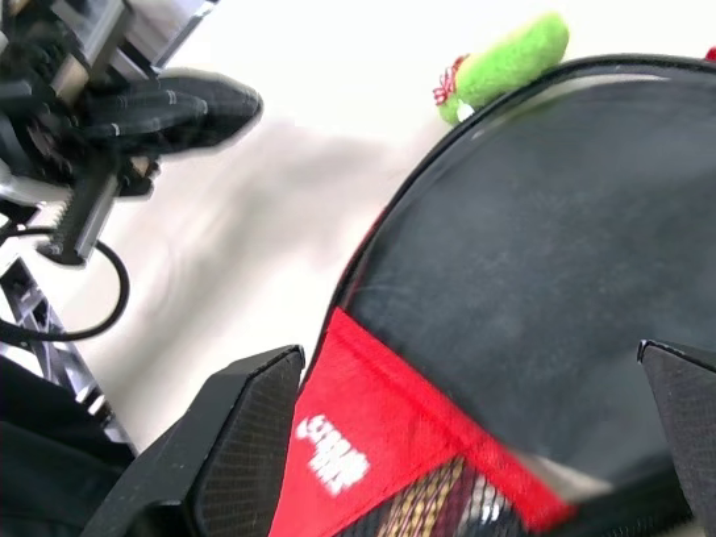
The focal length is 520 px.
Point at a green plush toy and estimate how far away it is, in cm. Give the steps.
Position in the image: (531, 51)
Opposite edges: (435, 103), (566, 29)
Size in the image = sqrt((566 - 435)**2 + (103 - 29)**2) = 150 px
Actual size ~ 6.8 cm
Depth = focal length * actual size / size in the image = 520 * 6.8 / 150 = 23.6 cm
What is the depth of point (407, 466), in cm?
17.4
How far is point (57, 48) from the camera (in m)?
0.200
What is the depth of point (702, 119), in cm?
18.3
